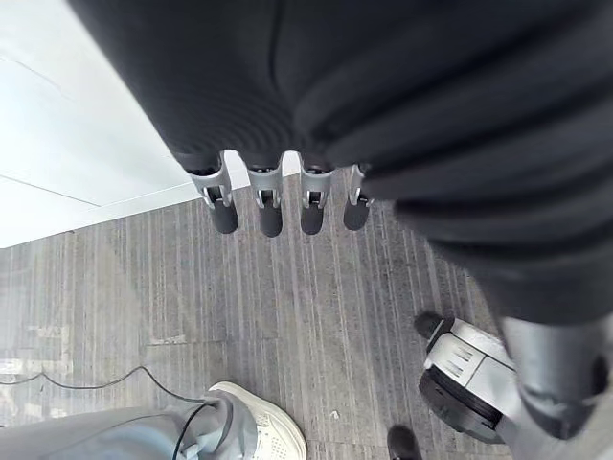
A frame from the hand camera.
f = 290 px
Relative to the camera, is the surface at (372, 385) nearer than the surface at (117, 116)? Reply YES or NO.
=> NO
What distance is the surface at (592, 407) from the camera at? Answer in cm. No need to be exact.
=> 10 centimetres
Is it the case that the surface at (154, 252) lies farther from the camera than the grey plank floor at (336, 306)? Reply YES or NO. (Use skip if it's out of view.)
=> YES
